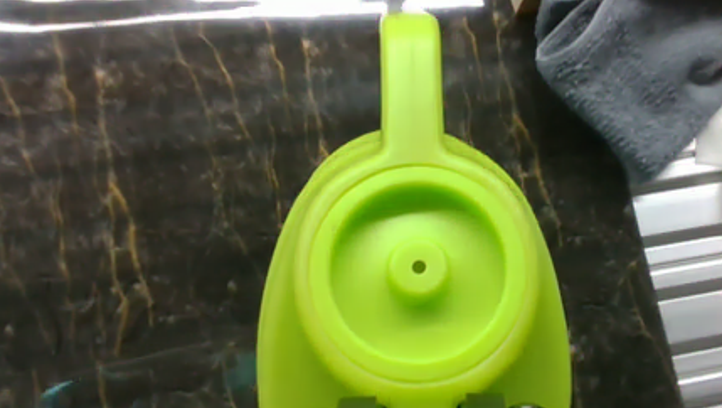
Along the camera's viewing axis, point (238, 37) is 569 millimeters out.
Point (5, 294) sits 538 millimeters from the camera.
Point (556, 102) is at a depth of 565 millimeters.
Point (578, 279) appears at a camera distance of 543 millimeters.
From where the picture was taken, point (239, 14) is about 572 millimeters away.
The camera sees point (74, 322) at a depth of 535 millimeters.
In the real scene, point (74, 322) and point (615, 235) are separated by 383 millimeters, point to point.
